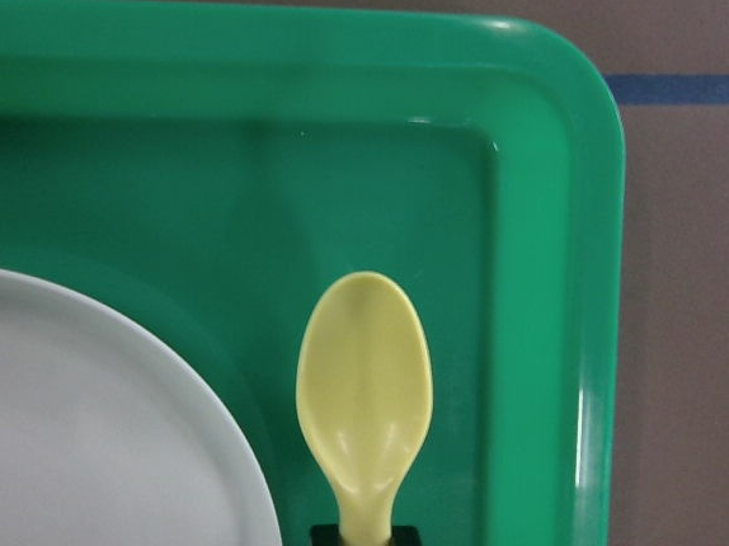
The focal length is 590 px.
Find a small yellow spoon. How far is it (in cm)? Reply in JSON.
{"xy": [365, 406], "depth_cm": 14.6}
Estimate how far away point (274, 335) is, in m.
0.183
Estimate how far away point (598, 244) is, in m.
0.172
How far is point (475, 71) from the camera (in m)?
0.161
